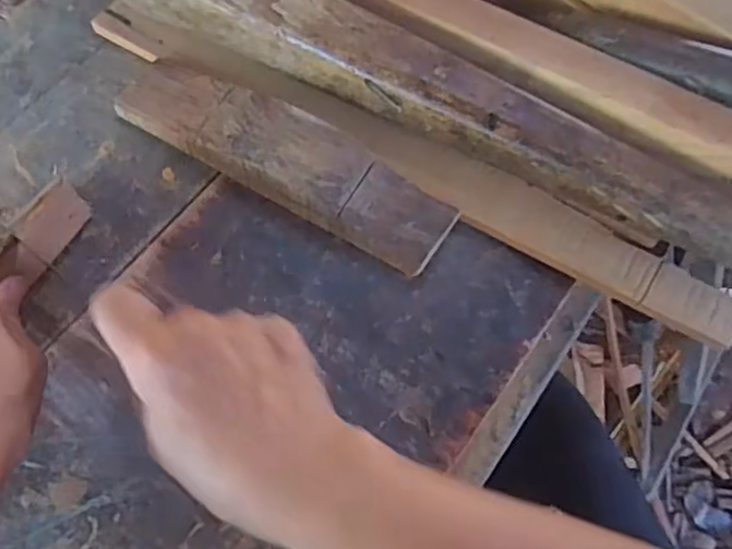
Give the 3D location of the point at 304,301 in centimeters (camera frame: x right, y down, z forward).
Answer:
(-3.4, 1.4, 36.2)

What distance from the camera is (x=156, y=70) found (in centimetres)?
39.9

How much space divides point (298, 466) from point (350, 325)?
0.113m

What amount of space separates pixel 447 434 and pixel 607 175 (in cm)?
15.2

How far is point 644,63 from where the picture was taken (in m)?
0.375

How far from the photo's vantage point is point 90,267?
364mm

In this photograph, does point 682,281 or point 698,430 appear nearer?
point 682,281

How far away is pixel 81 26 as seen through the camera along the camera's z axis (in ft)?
1.404

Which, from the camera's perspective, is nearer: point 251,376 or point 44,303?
point 251,376

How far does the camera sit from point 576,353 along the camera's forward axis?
3.559 feet

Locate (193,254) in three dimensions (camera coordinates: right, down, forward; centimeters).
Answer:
(-9.7, -1.1, 36.8)

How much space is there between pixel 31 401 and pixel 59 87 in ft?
0.713

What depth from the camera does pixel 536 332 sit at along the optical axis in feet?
1.185

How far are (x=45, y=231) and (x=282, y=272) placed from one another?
12.9cm

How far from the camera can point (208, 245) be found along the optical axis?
37.1 centimetres

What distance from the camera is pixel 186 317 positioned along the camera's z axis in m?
0.282

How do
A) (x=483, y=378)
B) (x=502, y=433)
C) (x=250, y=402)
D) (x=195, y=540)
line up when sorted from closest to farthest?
(x=250, y=402) < (x=195, y=540) < (x=483, y=378) < (x=502, y=433)

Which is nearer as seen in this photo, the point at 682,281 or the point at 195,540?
the point at 195,540

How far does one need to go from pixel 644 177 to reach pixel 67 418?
1.034ft

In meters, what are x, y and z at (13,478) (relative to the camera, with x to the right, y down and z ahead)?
(-0.172, 0.099, 0.321)

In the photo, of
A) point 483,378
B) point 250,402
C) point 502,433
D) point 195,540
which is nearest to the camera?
point 250,402

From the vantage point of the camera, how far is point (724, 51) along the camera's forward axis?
36.2 centimetres

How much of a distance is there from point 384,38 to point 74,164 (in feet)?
0.654
